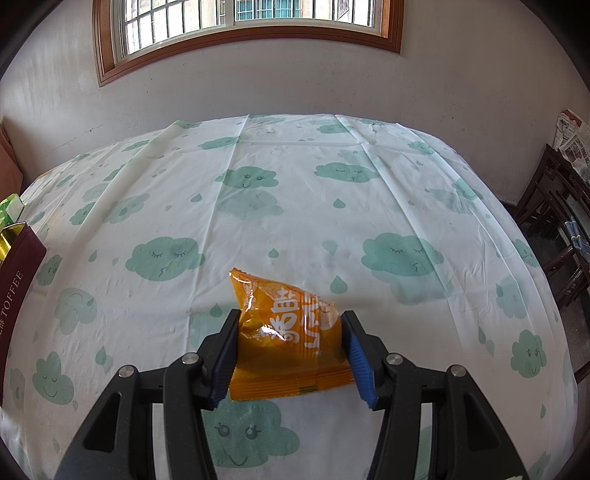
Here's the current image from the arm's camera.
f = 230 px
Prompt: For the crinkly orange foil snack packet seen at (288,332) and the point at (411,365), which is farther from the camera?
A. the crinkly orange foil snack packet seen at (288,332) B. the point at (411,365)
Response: A

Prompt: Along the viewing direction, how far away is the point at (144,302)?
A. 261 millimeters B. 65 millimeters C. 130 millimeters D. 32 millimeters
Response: C

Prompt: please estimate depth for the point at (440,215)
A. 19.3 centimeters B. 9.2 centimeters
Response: A

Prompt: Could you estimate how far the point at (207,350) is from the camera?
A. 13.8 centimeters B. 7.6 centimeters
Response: B

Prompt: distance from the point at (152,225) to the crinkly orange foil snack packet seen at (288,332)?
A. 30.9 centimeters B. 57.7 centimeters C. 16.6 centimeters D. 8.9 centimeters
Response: C

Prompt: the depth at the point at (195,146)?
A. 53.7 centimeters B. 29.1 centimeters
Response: B

